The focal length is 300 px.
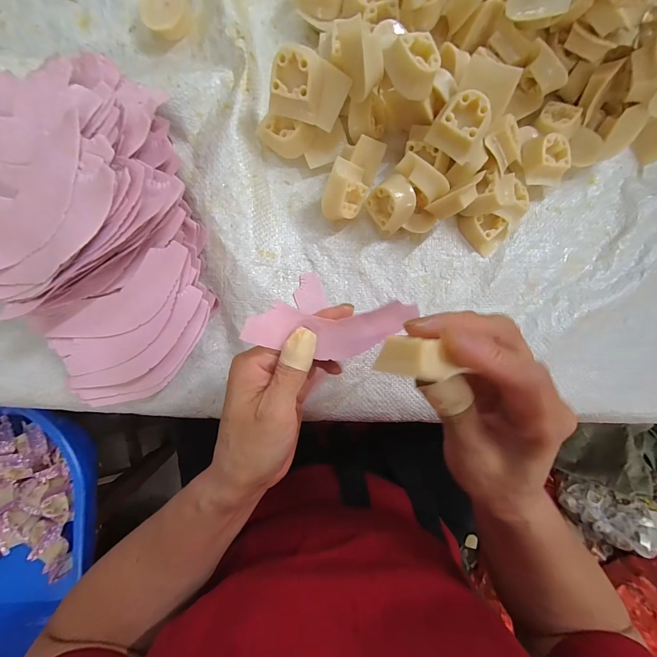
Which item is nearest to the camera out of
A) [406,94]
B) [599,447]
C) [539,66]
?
[406,94]

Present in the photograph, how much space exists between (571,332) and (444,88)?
23.9cm

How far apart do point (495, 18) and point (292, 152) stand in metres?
0.217

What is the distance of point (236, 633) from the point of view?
175 mm

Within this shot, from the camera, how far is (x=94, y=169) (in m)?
0.187

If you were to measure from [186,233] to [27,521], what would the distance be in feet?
1.740

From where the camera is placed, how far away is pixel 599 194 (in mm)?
304

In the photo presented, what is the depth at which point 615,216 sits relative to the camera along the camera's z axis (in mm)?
301

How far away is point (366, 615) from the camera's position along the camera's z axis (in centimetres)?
19.5

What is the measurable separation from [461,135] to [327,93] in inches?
4.25

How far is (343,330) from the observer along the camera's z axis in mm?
198

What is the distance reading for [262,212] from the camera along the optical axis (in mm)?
261

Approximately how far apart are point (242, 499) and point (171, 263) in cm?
17.4

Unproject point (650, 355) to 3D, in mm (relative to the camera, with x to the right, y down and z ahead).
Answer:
(321, 27, 303)

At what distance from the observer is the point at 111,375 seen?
23.4cm

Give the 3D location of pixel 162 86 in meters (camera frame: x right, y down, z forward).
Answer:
(-0.135, -0.196, 0.246)

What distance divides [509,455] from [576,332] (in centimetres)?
20.4

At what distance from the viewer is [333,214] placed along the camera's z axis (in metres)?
0.253

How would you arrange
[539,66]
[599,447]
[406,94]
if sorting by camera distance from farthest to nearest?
[599,447] > [539,66] > [406,94]

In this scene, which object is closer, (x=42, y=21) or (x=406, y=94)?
(x=406, y=94)

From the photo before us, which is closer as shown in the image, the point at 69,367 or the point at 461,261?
the point at 69,367

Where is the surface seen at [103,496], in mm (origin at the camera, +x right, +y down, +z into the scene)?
(-512, 383, 691)
